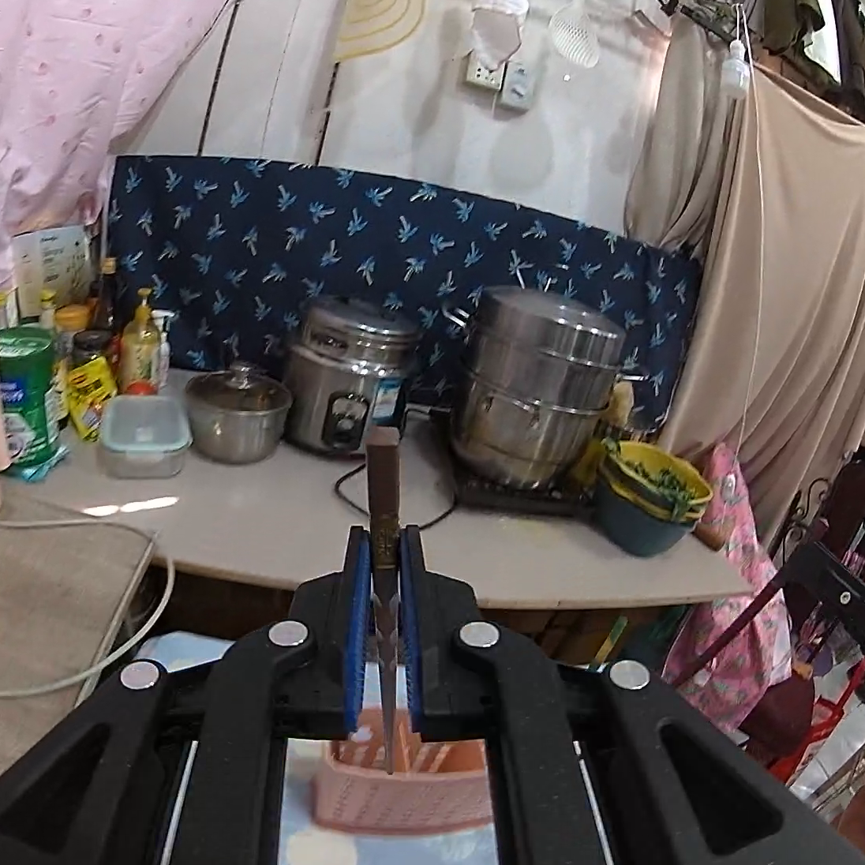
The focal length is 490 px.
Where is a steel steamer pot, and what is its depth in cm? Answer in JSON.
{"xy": [542, 358], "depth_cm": 73.3}
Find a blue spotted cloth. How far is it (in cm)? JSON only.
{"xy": [231, 241], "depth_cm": 98.0}
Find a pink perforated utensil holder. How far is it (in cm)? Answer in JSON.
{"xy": [437, 789], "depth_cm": 27.6}
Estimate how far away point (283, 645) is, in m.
0.073
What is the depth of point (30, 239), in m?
0.693
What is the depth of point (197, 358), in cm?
110.9
